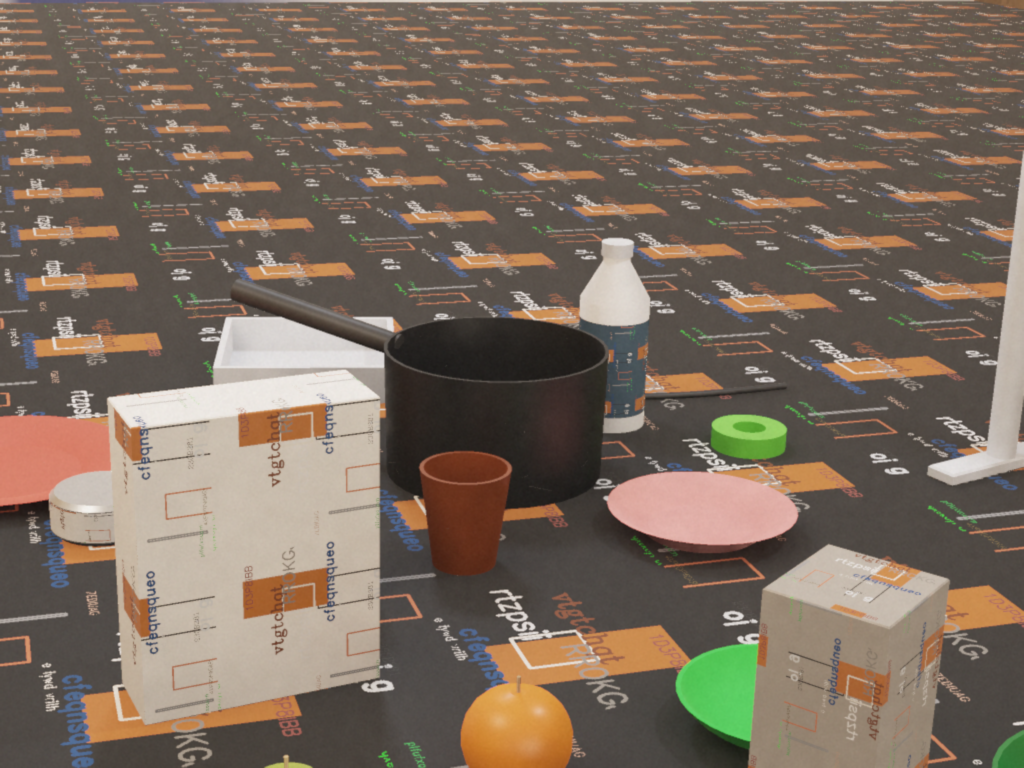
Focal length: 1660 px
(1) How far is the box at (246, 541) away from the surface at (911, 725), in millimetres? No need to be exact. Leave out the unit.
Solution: 433
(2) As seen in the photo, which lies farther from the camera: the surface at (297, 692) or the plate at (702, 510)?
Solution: plate at (702, 510)
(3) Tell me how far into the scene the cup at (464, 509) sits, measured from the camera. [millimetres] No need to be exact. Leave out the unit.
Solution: 1260
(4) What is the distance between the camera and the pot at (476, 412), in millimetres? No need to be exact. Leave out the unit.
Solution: 1386
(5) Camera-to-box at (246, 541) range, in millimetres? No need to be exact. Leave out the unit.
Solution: 1051
